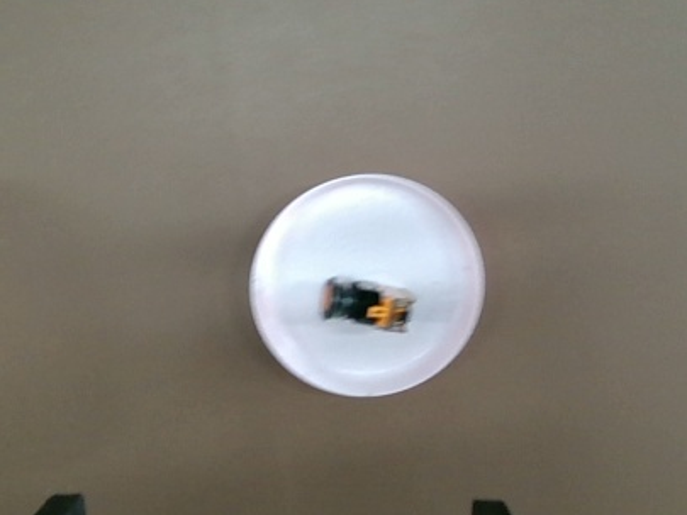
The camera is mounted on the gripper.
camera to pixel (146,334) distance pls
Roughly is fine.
55 cm.
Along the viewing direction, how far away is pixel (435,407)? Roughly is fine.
The depth is 57 cm.
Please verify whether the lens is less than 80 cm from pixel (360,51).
Yes.
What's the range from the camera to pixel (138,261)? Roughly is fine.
Its depth is about 54 cm.
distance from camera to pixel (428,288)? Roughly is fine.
Somewhere near 55 cm.
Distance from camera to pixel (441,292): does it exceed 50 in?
No.
